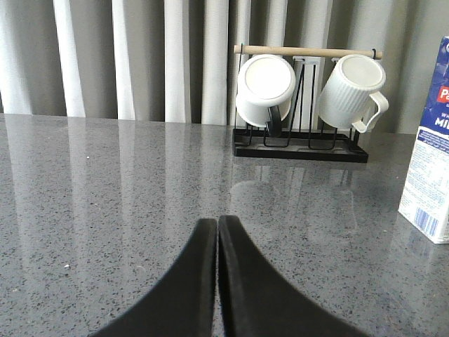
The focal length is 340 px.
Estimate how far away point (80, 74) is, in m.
0.746
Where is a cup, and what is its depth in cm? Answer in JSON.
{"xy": [356, 81], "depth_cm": 51.0}
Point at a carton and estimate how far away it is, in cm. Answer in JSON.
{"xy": [424, 200], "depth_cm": 37.1}
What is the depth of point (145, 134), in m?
0.676
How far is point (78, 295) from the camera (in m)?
0.266
